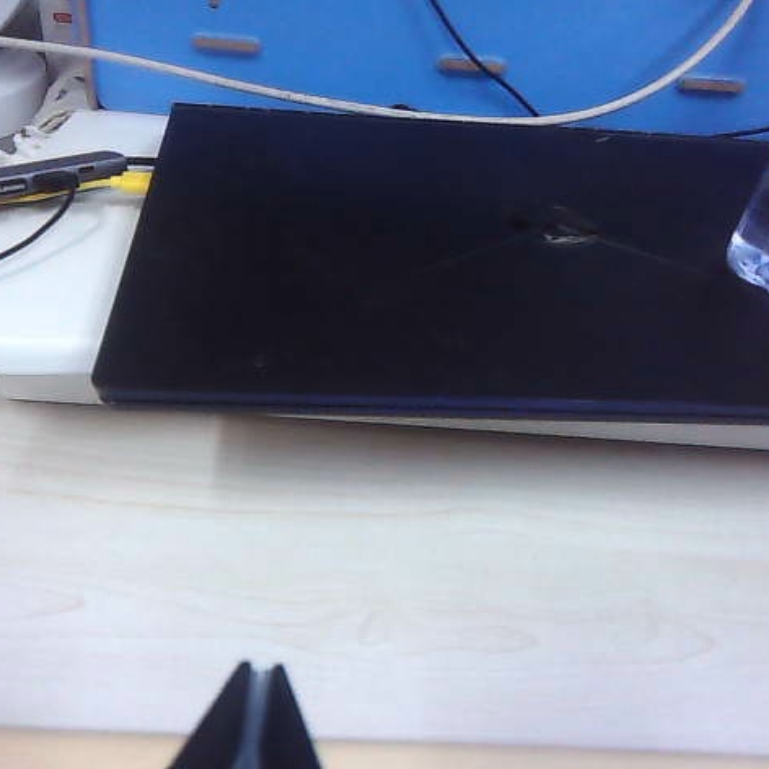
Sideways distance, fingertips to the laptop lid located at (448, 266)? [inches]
right: 2.1
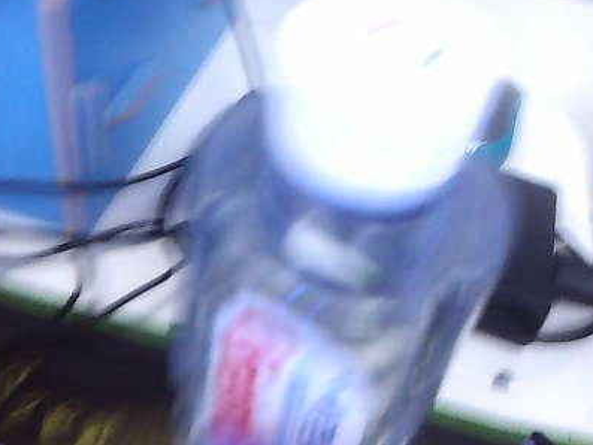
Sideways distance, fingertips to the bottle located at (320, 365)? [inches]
right: 0.3
